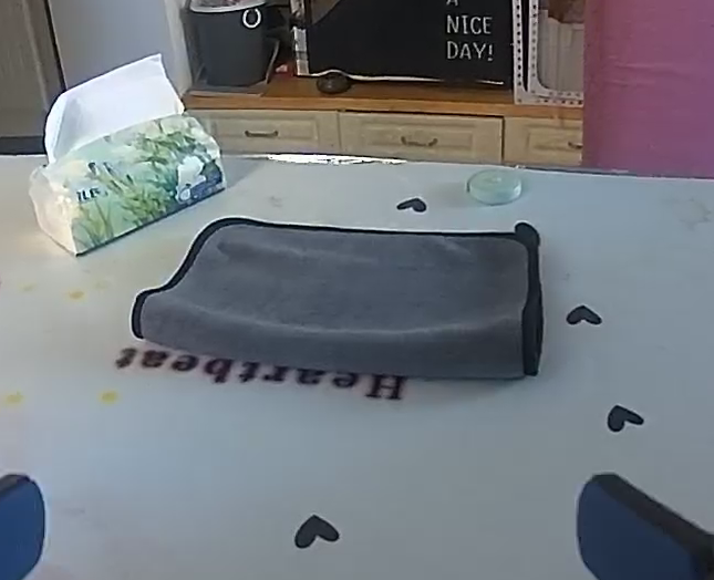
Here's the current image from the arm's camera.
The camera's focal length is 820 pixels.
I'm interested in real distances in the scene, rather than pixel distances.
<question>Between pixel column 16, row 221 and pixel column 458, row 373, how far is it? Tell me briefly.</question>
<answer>Around 509 mm, point to point.</answer>
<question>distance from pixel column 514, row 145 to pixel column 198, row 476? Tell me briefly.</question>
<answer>They're about 1983 mm apart.</answer>
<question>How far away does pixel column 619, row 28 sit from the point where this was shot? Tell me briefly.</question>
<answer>I'd estimate 1832 mm.</answer>
